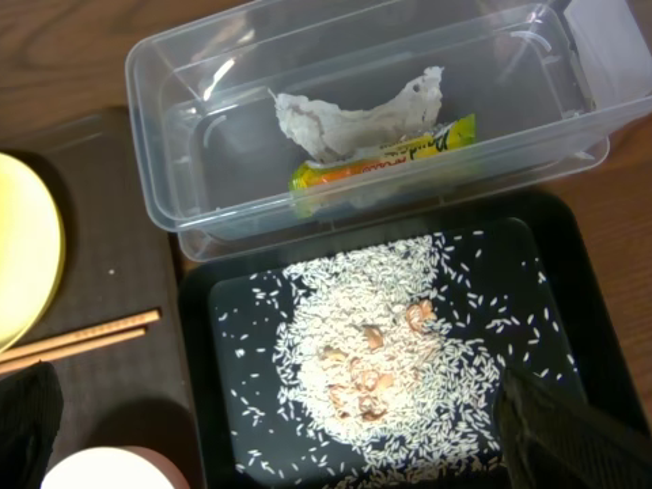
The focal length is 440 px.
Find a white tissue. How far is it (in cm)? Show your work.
Position in the image: (328, 129)
Edges: (285, 131), (440, 104)
Size in pixels = √((440 − 285)² + (131 − 104)²) = 157 px
Real size ≈ 11.6 cm
Depth = focal length × real size / size in pixels = 440 × 11.6 / 157 = 32.5 cm
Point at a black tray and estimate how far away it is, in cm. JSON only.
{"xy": [530, 215], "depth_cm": 30.8}
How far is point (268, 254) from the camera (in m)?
0.333
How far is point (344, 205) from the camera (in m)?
0.308
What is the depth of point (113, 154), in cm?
38.7
